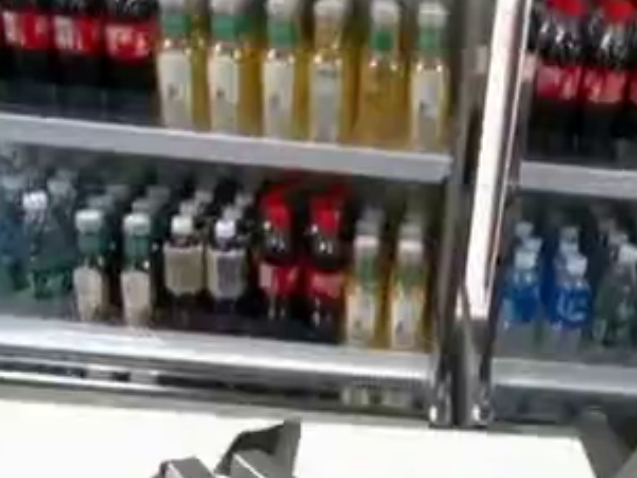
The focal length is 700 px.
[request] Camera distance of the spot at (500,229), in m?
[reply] 0.946
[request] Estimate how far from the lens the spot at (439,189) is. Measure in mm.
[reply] 1221
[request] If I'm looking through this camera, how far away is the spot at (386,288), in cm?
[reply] 113.7
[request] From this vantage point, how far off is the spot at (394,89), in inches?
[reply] 40.0
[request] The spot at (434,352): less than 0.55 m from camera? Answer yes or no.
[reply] No
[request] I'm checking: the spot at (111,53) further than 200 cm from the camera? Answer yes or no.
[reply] No
